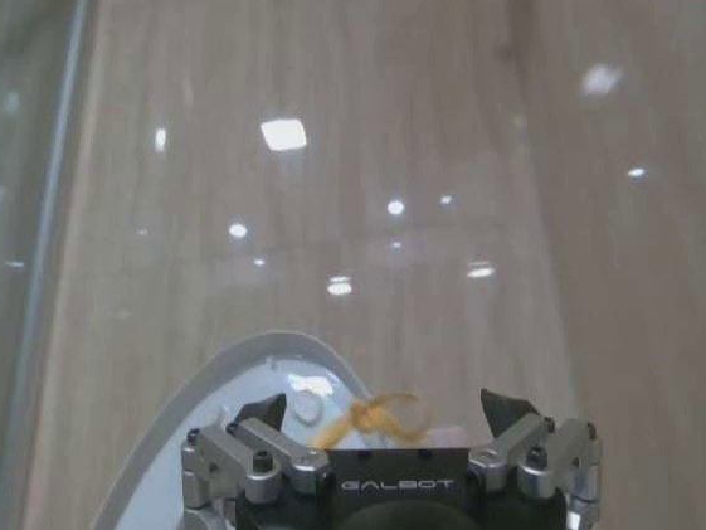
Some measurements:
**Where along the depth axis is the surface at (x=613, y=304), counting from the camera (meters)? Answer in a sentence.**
From where the picture was taken, the surface at (x=613, y=304) is about 0.515 meters away.

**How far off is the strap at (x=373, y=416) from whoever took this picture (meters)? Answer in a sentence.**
In camera coordinates, the strap at (x=373, y=416) has a depth of 0.452 meters.

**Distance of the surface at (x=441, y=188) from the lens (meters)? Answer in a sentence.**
Seen from the camera, the surface at (x=441, y=188) lies at a depth of 0.844 meters.

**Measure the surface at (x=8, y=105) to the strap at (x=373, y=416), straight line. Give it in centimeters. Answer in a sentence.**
The real-world distance between the surface at (x=8, y=105) and the strap at (x=373, y=416) is approximately 117.1 centimeters.

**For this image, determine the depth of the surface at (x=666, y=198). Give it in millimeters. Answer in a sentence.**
The surface at (x=666, y=198) lies at roughly 401 millimeters from the camera.

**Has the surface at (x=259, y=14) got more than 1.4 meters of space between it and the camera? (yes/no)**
no

